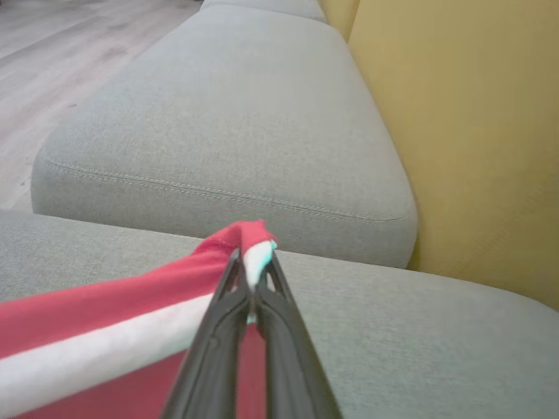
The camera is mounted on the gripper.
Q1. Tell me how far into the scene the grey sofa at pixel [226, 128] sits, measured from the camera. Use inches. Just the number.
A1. 16.1

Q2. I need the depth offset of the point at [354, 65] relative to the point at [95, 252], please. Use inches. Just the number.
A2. 23.5

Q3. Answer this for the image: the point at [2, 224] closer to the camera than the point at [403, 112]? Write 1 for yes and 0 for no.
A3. 1

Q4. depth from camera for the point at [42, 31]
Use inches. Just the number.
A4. 63.0

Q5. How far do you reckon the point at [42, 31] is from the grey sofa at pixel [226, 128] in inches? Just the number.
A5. 79.7

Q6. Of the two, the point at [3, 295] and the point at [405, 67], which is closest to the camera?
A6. point at [3, 295]

